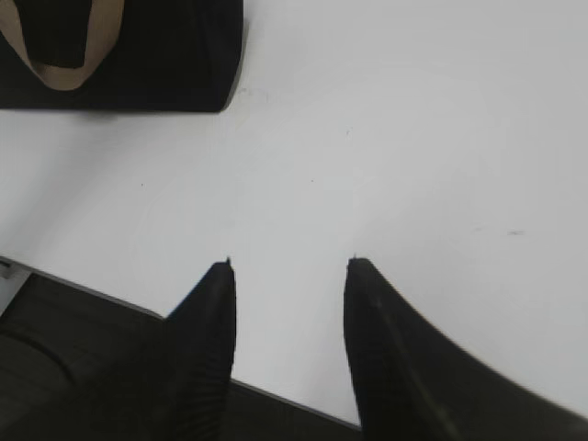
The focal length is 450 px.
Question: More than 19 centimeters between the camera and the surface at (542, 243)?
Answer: Yep

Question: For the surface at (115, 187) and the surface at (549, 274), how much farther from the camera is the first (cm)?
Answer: 6 centimeters

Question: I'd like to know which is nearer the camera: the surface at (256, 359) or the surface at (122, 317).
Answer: The surface at (256, 359)

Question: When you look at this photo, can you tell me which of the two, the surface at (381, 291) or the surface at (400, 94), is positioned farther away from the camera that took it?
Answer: The surface at (400, 94)

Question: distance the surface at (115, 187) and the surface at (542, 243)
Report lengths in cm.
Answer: 35 centimeters

